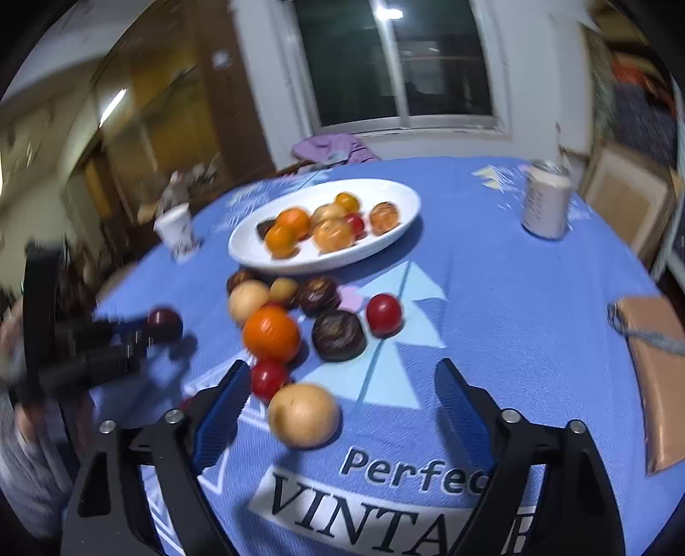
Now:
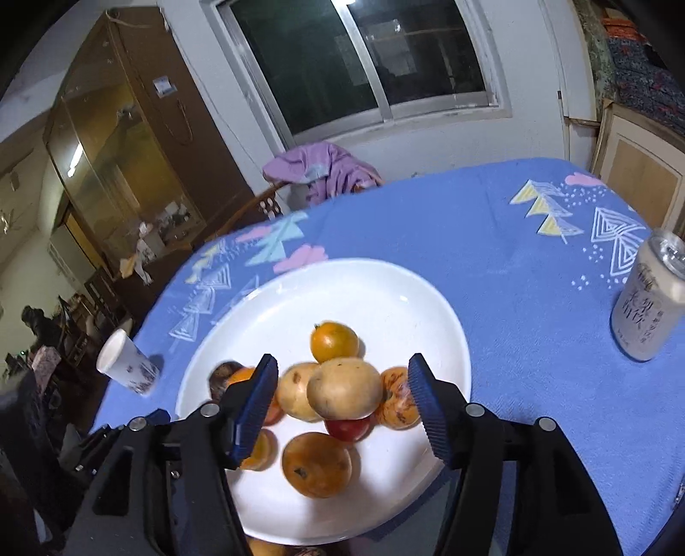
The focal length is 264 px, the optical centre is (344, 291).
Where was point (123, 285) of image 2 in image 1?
[137, 232]
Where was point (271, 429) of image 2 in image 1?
[297, 245]
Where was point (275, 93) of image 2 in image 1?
[313, 88]
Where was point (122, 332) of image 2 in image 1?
[183, 207]
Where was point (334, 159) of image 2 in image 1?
[354, 149]
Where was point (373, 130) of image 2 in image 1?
[391, 134]
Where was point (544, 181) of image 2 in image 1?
[501, 166]
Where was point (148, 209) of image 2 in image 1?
[177, 166]
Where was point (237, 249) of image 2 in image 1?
[273, 186]
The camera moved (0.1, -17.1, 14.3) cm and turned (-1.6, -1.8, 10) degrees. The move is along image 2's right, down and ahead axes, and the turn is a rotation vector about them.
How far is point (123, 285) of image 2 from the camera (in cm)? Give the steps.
Match in image 1: (137, 232)
Lens distortion: too large to triangulate
Depth ≈ 122.4 cm
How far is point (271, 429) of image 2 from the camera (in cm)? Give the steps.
Match in image 1: (297, 245)
Lens distortion: too large to triangulate
Depth ≈ 19.0 cm
